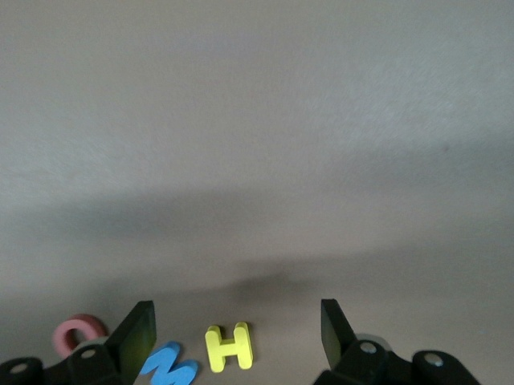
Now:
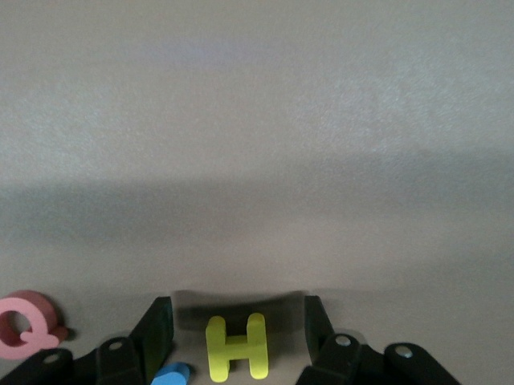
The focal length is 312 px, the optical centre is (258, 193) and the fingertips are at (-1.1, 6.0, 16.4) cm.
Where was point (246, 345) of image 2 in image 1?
[234, 344]
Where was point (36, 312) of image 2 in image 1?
[90, 329]
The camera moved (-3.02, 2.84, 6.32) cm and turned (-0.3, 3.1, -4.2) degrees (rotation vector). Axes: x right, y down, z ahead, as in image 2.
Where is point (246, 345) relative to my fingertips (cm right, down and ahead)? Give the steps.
Same point in image 1: (234, 344)
Lens distortion: small
With the camera's turn undone = (234, 344) rotated by (0.3, -3.1, 4.2) degrees = (206, 340)
Disparity in x = 206 - 246 = -40 px
Pixels from centre = 206 - 258 = -52 px
Depth = (focal length × move right - pixels from centre × move ahead) / disparity = (312 × (-3.02) - (-52) × 6.32) / (-40) = (-942.24 - (-328.64)) / (-40) = -613.6 / (-40) = 15.3 cm
Right of the camera = (x - centre x) × depth / focal length = (246 - 258) × 15.3 / 312 = -0.6 cm
Down from the camera = (y - centre y) × depth / focal length = (345 - 193) × 15.3 / 312 = 7.5 cm
From the fingertips = (right, down, depth) - fingertips = (-0.6, 7.5, 15.3) - (-1.1, 6.0, 16.4) = (0.5, 1.5, -1.1) cm
Between the fingers? maybe
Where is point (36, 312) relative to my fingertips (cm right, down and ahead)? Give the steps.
Same point in image 1: (90, 329)
Lens distortion: small
With the camera's turn undone = (90, 329) rotated by (0.3, -3.1, 4.2) degrees = (58, 318)
Disparity in x = 58 - 36 = 22 px
Pixels from centre = 58 - 258 = -200 px
Depth = (focal length × move right - pixels from centre × move ahead) / disparity = (312 × (-3.02) - (-200) × 6.32) / 22 = (-942.24 - (-1264)) / 22 = 321.76 / 22 = 14.6 cm
Right of the camera ≈ -10.6 cm
Down from the camera ≈ 5.6 cm
From the fingertips = (right, down, depth) - fingertips = (-10.6, 5.6, 14.6) - (-1.1, 6.0, 16.4) = (-9.5, -0.4, -1.8) cm
Between the fingers? no
